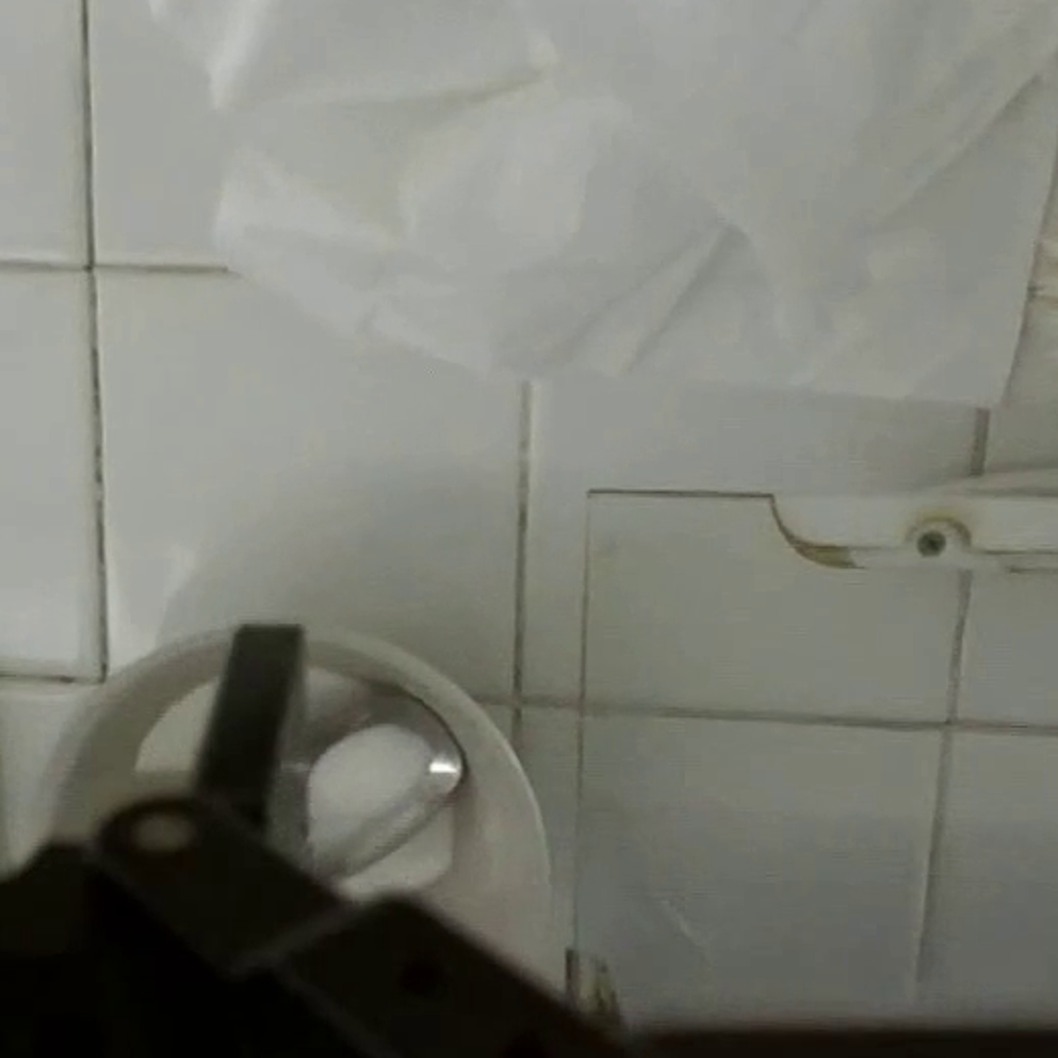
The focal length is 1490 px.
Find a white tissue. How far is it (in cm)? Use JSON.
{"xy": [637, 109], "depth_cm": 30.3}
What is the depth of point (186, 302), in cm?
38.3
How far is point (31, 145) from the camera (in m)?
0.376
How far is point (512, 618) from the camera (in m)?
0.397
